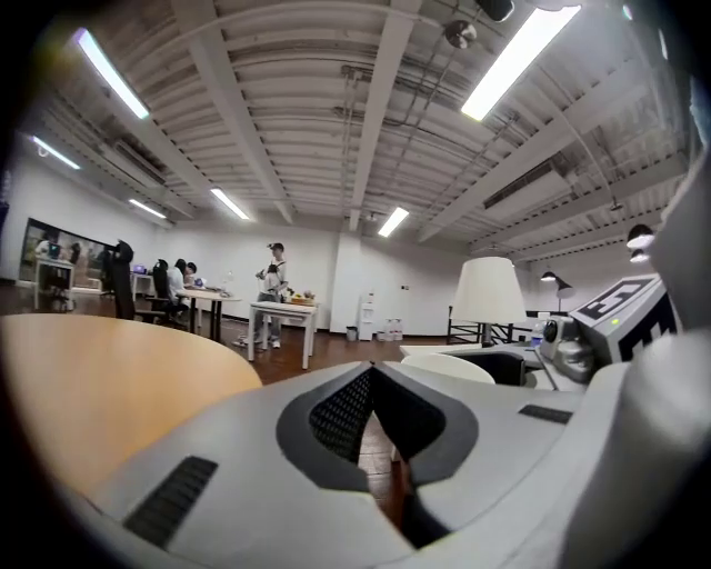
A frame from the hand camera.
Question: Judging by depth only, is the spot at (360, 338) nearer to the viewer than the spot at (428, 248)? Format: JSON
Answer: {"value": true}

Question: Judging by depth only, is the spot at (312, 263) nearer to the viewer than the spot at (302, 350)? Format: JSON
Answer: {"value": false}

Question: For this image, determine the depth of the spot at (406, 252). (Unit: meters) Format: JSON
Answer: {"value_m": 4.24}

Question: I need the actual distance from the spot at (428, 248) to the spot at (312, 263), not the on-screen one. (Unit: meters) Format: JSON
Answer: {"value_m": 3.04}

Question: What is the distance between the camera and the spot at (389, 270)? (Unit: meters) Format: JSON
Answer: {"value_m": 4.11}

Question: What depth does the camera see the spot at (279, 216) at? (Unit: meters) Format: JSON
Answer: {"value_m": 3.75}

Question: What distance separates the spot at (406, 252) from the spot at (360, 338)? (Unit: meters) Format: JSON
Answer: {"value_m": 2.40}

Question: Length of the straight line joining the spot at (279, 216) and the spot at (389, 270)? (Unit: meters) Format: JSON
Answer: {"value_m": 3.08}

